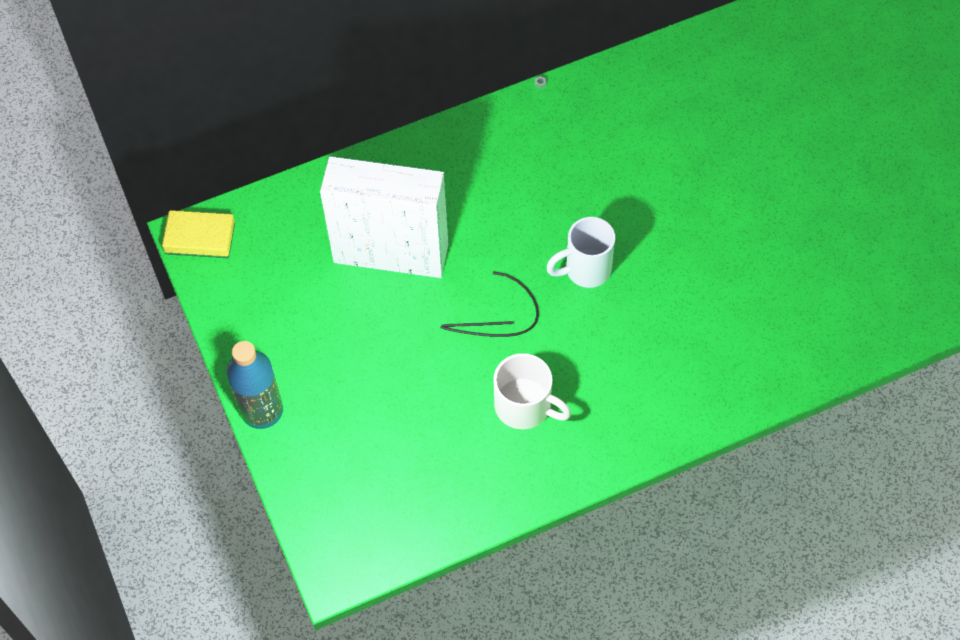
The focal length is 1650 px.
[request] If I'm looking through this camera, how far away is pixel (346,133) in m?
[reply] 3.16 meters
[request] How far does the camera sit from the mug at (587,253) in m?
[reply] 2.47 meters
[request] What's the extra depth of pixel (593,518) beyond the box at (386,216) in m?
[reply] 0.82 meters
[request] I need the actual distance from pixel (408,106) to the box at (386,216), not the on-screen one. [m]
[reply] 0.89 meters
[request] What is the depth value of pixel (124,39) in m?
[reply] 2.68 meters
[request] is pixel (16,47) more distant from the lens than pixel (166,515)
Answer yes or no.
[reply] yes
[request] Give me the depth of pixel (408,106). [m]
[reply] 3.17 meters
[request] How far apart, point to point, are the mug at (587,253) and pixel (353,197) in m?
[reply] 0.38 meters
